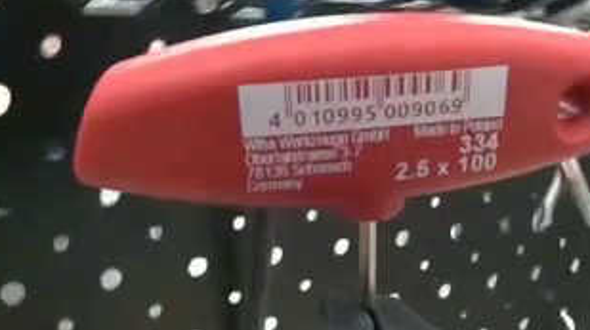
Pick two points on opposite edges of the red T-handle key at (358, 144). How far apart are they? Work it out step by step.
Actual size ~ 2.8 cm
Edge pixels: (358, 16), (358, 218)
Size in the image = 218 - 16 = 202 px
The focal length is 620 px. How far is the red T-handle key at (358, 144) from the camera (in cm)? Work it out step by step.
Depth = focal length * actual size / size in the image = 620 * 2.8 / 202 = 8.6 cm
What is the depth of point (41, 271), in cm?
16.4
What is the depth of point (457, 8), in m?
0.168
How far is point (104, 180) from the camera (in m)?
0.084
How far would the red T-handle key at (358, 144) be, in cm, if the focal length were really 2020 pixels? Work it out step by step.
Depth = focal length * actual size / size in the image = 2020 * 2.8 / 202 = 28.0 cm
